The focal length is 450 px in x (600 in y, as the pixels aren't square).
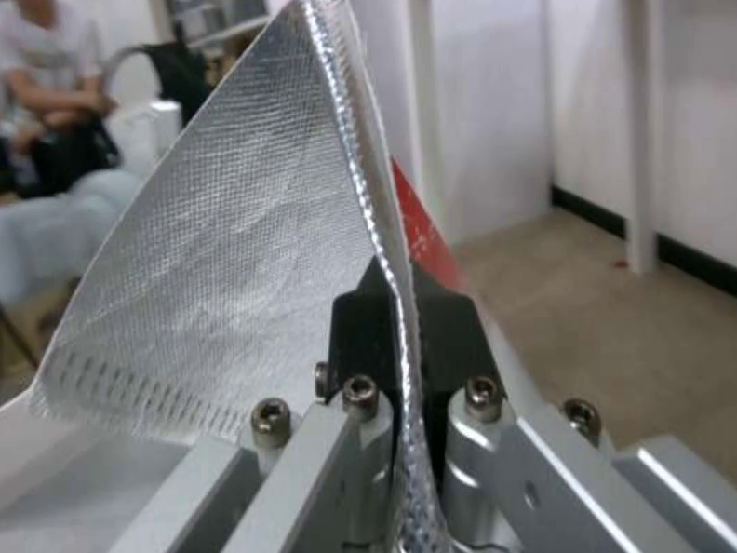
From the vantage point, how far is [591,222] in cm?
136.7

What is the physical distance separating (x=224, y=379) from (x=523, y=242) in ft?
4.315

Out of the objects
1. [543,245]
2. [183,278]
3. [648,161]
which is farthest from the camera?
[543,245]

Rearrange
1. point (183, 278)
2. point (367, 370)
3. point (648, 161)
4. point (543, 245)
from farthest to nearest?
point (543, 245)
point (648, 161)
point (183, 278)
point (367, 370)

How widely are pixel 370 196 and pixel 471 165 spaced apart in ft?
4.508

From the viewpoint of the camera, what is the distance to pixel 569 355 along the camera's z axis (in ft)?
3.072

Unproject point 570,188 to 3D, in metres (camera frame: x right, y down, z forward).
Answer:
(0.645, -0.210, 1.440)

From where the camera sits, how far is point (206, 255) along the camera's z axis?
17.9 cm

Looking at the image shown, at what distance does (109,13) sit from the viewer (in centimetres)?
272.5

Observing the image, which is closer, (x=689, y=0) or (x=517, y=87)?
(x=689, y=0)

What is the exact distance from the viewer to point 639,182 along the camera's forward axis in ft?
3.411

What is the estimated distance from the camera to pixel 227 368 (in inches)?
7.44

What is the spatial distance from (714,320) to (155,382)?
1.072m

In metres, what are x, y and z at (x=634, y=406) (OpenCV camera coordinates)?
(0.462, 0.170, 0.791)

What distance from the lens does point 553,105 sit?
1436mm

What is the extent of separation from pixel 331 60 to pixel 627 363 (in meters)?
0.917

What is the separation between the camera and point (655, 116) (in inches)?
41.45

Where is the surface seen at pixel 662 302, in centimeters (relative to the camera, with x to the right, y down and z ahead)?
(64.4, 4.2, 99.5)

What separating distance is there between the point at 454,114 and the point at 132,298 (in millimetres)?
1316

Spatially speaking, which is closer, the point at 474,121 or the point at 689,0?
the point at 689,0

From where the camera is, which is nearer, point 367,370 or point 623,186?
point 367,370

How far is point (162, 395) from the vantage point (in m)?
0.181

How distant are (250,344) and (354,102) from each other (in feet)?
0.313
